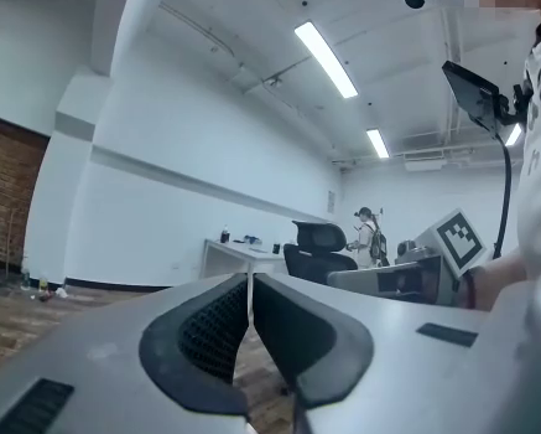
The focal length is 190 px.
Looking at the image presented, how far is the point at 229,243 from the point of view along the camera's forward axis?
253.0cm

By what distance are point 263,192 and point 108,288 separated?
249.7 centimetres

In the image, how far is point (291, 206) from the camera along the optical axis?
12.026ft

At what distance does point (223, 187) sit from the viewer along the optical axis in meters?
2.48

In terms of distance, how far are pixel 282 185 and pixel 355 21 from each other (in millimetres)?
2728

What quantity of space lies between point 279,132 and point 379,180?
10.657 ft

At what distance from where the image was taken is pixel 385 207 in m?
4.58

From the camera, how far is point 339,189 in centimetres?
540.2

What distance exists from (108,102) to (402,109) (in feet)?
14.74

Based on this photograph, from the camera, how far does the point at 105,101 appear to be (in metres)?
1.12

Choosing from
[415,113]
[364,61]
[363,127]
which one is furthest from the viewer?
[363,127]

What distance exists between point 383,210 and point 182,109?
498.5 centimetres

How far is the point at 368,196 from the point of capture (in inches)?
193.16

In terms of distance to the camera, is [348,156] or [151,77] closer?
[151,77]

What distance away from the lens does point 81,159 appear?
3.815 ft

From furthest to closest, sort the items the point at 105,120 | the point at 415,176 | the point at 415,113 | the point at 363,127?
the point at 415,176
the point at 363,127
the point at 415,113
the point at 105,120

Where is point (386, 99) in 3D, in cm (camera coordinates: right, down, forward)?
(209.6, -192.8, 263.2)

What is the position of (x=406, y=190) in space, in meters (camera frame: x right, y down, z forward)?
(3.479, -0.557, 4.284)

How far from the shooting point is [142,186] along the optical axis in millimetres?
1791

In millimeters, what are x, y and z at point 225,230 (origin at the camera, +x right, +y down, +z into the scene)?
(-591, 183, 2478)

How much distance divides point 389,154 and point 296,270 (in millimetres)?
3681

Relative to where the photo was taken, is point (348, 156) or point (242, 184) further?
point (348, 156)

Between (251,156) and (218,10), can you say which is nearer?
(218,10)
